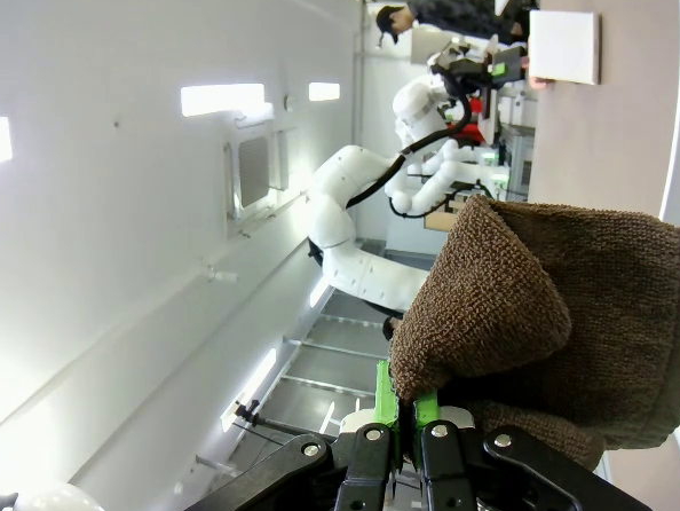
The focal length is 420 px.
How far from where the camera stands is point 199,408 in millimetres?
2863

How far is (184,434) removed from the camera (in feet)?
8.826

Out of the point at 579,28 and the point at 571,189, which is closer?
the point at 579,28

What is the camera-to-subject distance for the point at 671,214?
0.846 feet

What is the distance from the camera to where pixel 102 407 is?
186.0cm

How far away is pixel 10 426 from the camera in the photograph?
1.276m

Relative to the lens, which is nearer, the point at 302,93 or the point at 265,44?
the point at 265,44

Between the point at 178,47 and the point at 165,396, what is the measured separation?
2.208m

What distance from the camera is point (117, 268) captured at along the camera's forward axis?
6.436 ft

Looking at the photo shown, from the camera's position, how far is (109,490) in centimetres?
191.8

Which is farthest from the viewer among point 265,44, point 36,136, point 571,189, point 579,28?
point 265,44

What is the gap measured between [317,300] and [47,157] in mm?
3818

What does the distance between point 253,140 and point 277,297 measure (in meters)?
1.558

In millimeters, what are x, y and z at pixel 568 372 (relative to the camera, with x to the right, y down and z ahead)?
(74, 37, 118)

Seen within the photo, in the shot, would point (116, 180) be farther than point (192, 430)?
No

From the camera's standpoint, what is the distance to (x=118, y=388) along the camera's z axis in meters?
1.985

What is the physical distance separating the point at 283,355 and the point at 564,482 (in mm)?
4322

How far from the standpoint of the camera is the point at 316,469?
0.301 feet

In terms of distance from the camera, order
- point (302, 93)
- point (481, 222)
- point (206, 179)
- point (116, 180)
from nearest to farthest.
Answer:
1. point (481, 222)
2. point (116, 180)
3. point (206, 179)
4. point (302, 93)

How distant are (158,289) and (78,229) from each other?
0.722 meters

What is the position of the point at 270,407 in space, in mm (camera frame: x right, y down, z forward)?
(-646, 1429, 3725)

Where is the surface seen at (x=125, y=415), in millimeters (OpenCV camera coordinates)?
(-1217, 910, 2044)

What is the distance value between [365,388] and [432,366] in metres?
4.080
